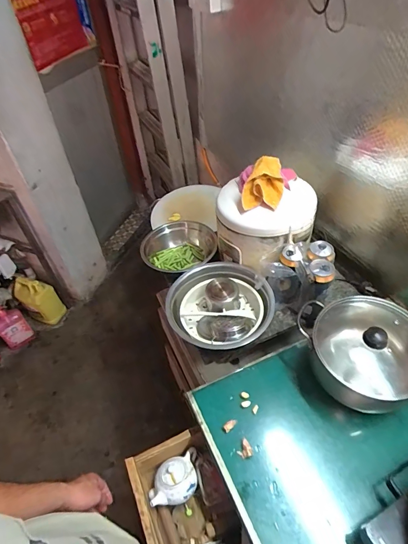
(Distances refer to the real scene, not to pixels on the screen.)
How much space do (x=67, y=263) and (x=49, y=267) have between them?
0.104 m

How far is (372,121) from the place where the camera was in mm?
769

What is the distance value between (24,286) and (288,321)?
4.861 feet

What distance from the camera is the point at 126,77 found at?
1.682 meters

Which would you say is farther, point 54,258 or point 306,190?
point 54,258

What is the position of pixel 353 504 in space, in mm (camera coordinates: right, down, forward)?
(261, 405, 573)

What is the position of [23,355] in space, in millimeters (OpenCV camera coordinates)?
(-970, 450, 1769)

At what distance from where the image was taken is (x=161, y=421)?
1495 mm

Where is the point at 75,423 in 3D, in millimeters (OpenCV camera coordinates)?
(-603, 712, 1545)

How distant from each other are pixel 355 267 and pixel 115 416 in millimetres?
1247

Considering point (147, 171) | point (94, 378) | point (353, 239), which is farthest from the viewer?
point (147, 171)

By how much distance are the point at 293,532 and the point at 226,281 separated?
0.520 meters

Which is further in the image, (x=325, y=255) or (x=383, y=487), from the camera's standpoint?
(x=325, y=255)

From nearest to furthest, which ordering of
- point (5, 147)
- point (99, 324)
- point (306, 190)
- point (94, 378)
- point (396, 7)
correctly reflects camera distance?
point (396, 7) → point (306, 190) → point (5, 147) → point (94, 378) → point (99, 324)

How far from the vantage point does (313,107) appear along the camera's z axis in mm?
1013

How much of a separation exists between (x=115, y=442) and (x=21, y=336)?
0.770m

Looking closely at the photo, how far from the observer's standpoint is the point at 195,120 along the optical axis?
1.681 m

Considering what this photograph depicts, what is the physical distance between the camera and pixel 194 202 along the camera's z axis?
1364 millimetres

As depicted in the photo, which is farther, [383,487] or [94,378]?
[94,378]

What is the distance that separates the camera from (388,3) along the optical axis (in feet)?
2.165

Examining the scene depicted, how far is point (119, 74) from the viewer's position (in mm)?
1636

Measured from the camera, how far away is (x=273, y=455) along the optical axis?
2.074ft

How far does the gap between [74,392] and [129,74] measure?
5.318ft
